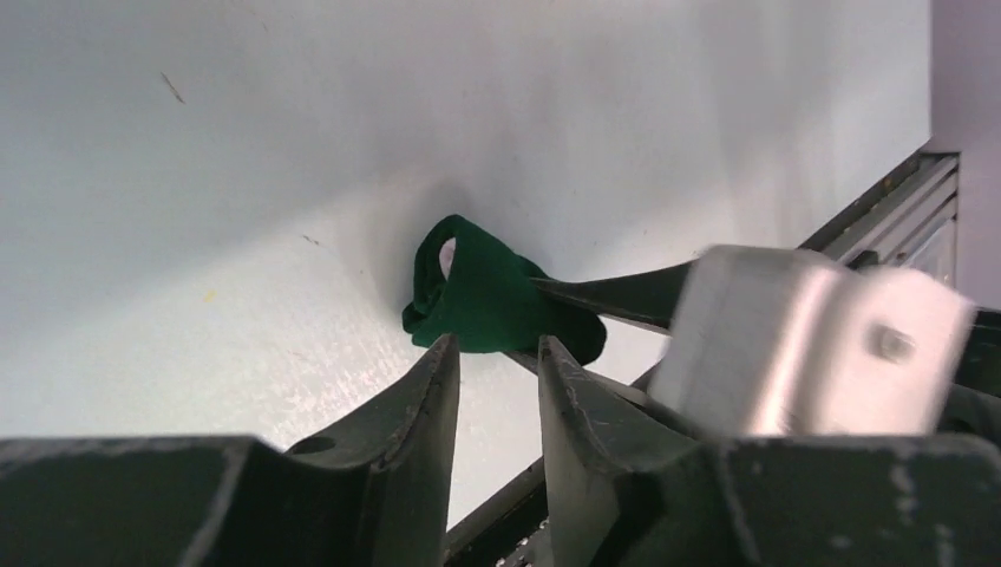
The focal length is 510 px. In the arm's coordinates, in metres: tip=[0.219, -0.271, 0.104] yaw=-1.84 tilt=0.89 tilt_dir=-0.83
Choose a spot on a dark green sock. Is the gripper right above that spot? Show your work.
Dark green sock: at (484, 306)
Going straight down, the gripper lands at: (497, 345)
Error right in the image ~ 0.029 m (measured in the arm's xy plane; from this camera angle, the point appears left of the landing spot)
Error up in the image ~ -0.001 m
Image right, in the arm's axes = (cos(yaw), sin(yaw)) = (cos(-1.84), sin(-1.84)) = (-0.266, -0.964)
Image up, in the arm's axes = (-sin(yaw), cos(yaw)) = (0.964, -0.266)
Move = error right * image right + error up * image up = 0.029 * (-0.266, -0.964) + (-0.001) * (0.964, -0.266) = (-0.009, -0.028) m
Goal = tip + move = (0.219, -0.271) + (-0.009, -0.028) = (0.210, -0.299) m
Distance to move = sqrt((-0.009)**2 + (-0.028)**2) = 0.029 m
Lined up (within 0.02 m)? 0.029 >= 0.02, so no
